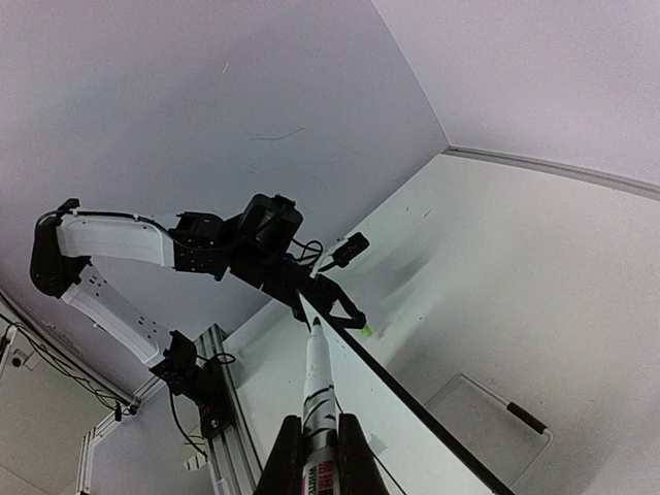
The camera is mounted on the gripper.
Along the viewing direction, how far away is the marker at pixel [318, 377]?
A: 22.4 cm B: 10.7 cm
B

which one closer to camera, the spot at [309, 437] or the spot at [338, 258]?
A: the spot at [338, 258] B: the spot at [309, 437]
B

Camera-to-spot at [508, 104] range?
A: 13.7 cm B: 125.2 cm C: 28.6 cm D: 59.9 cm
D

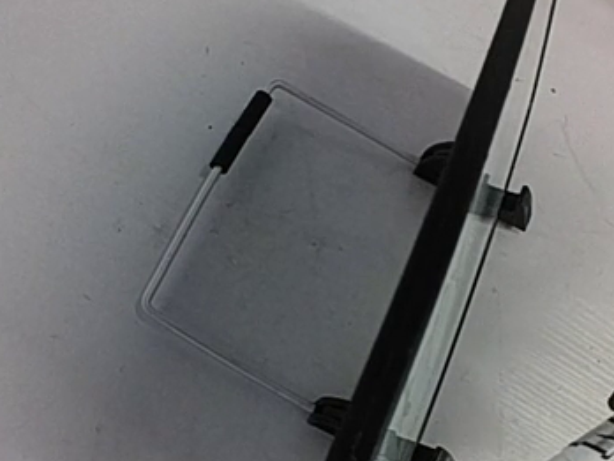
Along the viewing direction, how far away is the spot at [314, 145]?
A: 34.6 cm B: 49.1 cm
A

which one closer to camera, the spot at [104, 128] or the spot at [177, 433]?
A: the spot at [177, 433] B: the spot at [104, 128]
A

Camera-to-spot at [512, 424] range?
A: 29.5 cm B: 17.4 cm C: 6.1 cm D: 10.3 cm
A

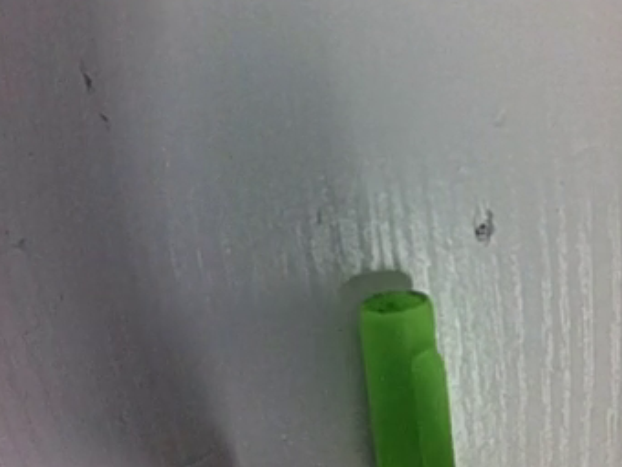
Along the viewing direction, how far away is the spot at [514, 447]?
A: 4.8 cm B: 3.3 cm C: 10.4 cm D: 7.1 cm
C

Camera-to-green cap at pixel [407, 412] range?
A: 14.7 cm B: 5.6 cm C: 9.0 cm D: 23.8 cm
C

